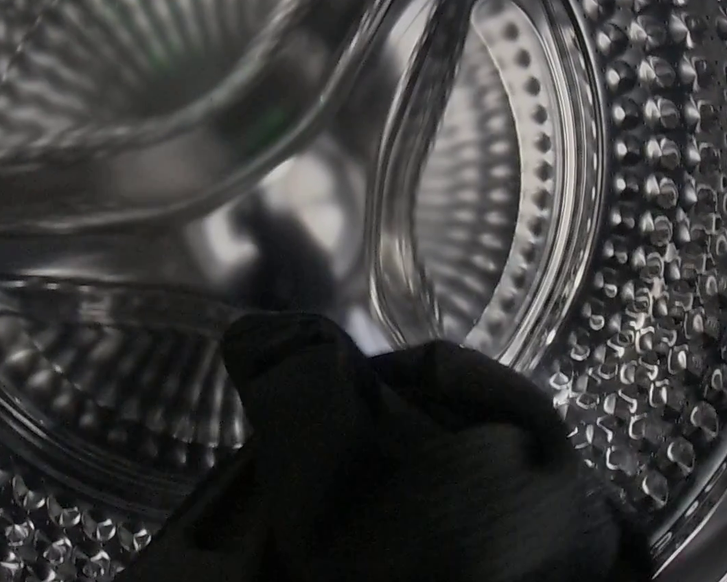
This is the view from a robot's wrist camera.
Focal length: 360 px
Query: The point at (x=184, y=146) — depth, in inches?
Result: ~6.0 in
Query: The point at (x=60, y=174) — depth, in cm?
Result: ~13.9 cm
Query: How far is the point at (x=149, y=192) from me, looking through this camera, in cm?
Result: ~15.6 cm
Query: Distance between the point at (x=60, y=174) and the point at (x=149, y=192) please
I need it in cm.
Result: ~5.2 cm
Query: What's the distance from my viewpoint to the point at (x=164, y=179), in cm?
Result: ~15.6 cm
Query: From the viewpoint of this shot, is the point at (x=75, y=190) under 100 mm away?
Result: Nope
